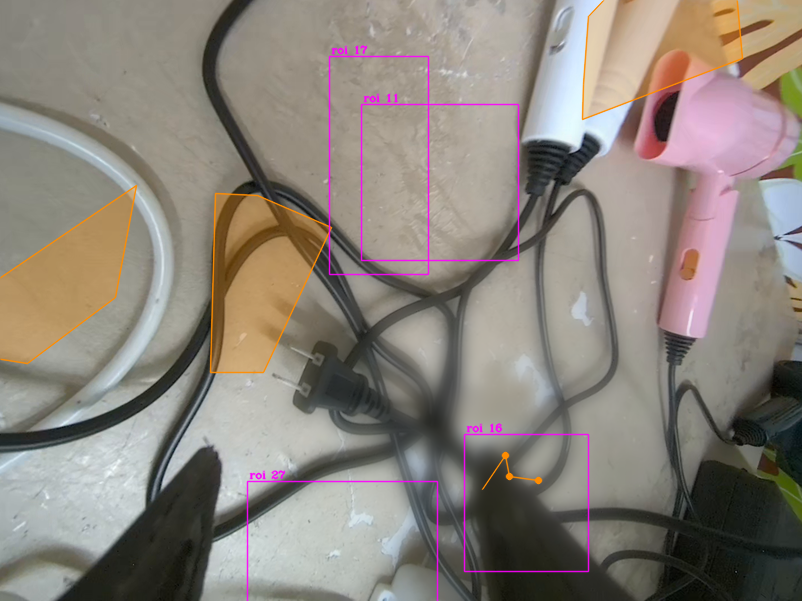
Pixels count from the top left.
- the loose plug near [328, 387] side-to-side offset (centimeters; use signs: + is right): -1.0
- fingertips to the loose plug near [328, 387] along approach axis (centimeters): 5.6
